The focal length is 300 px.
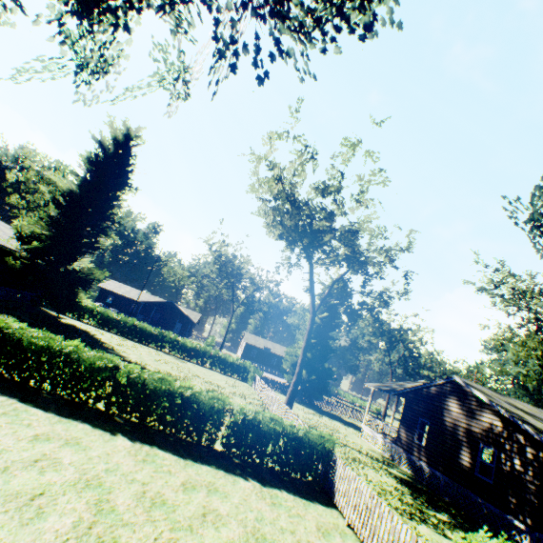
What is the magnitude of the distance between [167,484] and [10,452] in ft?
11.9

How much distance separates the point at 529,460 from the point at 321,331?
2400 centimetres

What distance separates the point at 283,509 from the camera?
8.90m

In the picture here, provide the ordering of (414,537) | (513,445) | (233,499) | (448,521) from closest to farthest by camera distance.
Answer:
1. (414,537)
2. (233,499)
3. (448,521)
4. (513,445)

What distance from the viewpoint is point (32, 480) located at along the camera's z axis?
608 centimetres

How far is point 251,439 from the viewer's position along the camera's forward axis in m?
11.1

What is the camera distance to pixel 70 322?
29347mm

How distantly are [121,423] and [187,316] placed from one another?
5078cm

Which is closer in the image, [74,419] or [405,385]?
[74,419]

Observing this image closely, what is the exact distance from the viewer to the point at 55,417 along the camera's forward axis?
9.09m

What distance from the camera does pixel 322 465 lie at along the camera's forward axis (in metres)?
11.5

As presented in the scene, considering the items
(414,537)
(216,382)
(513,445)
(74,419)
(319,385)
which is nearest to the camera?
(414,537)

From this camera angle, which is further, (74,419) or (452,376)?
(452,376)

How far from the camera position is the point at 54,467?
677cm

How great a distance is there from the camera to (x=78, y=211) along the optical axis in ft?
88.1

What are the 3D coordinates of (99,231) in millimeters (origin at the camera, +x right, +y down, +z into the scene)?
(-16727, -3788, 29326)

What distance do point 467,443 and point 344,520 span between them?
11.5m

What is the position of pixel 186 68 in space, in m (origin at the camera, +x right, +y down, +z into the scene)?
(-3.43, -8.12, 12.21)

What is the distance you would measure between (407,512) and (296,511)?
656 cm

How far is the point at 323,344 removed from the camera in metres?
37.4

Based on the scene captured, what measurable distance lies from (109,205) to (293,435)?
26.2 metres

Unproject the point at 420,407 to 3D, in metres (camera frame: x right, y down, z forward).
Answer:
(10.47, 9.60, 21.58)

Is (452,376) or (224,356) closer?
(452,376)
